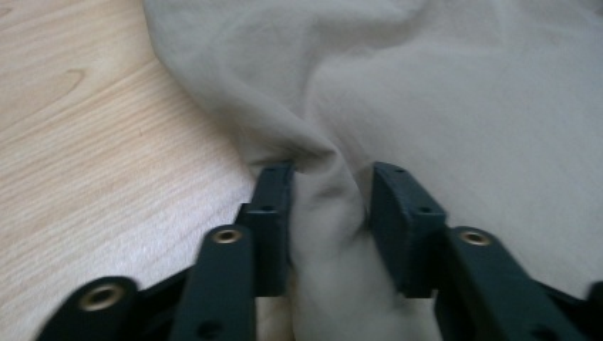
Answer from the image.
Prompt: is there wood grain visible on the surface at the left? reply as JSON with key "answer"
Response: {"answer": "yes"}

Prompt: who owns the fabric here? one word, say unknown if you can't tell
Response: unknown

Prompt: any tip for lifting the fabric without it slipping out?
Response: Pinch a thick fold, lift slowly

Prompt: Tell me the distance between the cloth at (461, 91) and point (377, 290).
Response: Looks like 8.5 centimetres.

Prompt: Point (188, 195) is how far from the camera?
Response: 11.4 centimetres from the camera.

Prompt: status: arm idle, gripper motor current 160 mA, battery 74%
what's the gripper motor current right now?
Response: 160 mA

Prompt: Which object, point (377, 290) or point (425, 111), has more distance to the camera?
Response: Point (425, 111) is deeper.

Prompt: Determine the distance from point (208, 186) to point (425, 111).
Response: Best guess: 8.5 centimetres.

